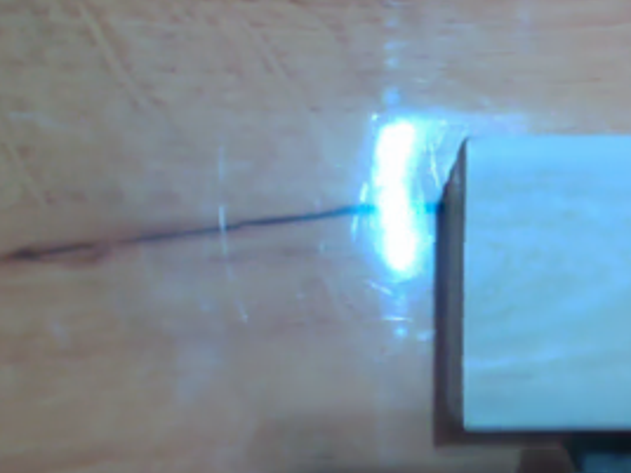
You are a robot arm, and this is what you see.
From the look of it, the surface at (457, 436) is 258 millimeters from the camera.
The camera depth at the surface at (168, 22) is 271 millimeters.
Between the surface at (512, 144) and the surface at (335, 389), the one that comes first in depth is the surface at (512, 144).
In camera coordinates, the surface at (300, 335) has a depth of 262 millimeters.
